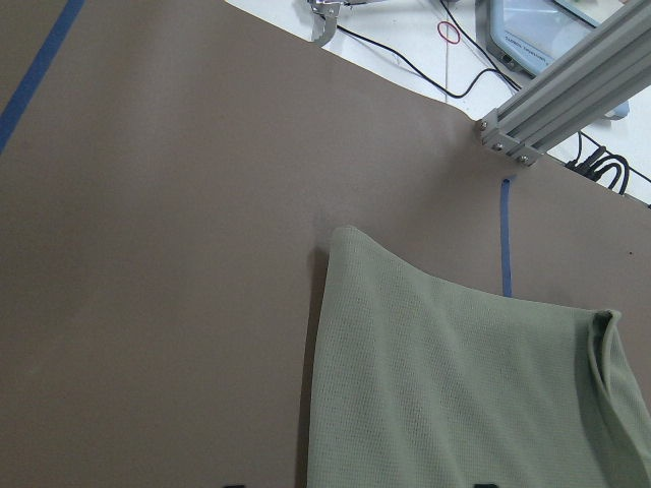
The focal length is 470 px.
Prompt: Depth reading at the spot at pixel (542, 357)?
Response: Along the camera's viewing axis, the spot at pixel (542, 357) is 40.9 cm out.

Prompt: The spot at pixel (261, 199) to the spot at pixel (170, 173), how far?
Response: The distance of the spot at pixel (261, 199) from the spot at pixel (170, 173) is about 6.6 cm.

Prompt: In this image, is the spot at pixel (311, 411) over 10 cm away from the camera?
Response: Yes

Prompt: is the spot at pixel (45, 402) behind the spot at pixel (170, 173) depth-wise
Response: No

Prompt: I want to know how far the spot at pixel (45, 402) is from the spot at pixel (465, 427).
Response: Going straight from the spot at pixel (45, 402) to the spot at pixel (465, 427) covers 27.5 cm.

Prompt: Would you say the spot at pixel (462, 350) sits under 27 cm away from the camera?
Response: No

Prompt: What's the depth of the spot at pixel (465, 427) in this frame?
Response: The camera sees the spot at pixel (465, 427) at a depth of 34.9 cm.

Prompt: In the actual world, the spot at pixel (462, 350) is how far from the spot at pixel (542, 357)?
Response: The spot at pixel (542, 357) lies at a distance from the spot at pixel (462, 350) of about 8.8 cm.

